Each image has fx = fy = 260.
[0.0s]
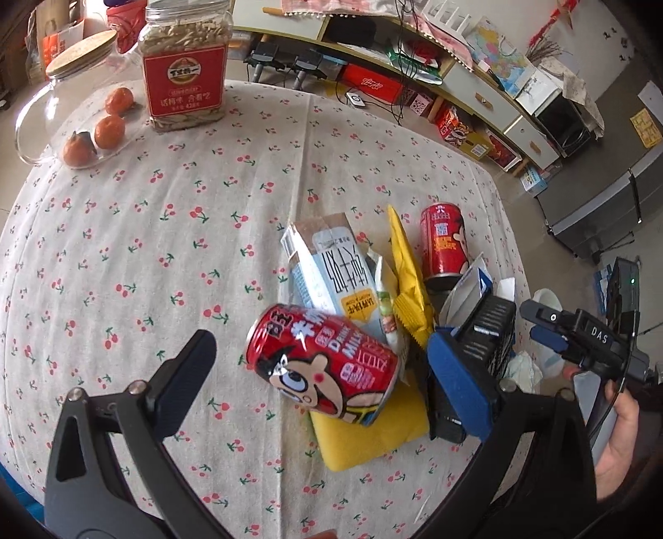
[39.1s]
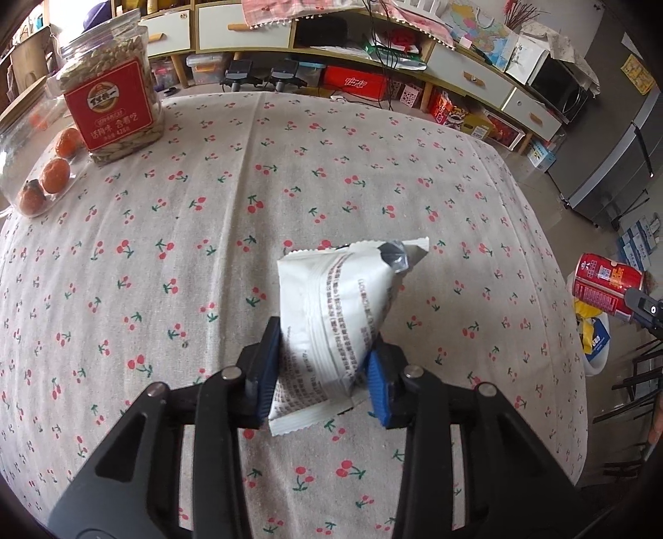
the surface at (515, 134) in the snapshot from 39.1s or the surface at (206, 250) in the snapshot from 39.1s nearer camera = the surface at (206, 250) in the snapshot from 39.1s
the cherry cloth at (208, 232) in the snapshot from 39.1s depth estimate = 166mm
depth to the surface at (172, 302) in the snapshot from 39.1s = 139mm
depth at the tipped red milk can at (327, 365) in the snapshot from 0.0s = 127mm
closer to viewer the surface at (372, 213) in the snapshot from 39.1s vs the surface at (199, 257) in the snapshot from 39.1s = the surface at (199, 257) in the snapshot from 39.1s
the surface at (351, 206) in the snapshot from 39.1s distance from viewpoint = 205mm
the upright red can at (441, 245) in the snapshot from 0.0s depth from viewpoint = 224mm
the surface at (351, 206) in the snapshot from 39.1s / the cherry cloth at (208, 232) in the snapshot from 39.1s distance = 114mm
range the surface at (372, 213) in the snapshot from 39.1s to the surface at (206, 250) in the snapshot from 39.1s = 132mm
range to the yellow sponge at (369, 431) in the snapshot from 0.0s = 148mm
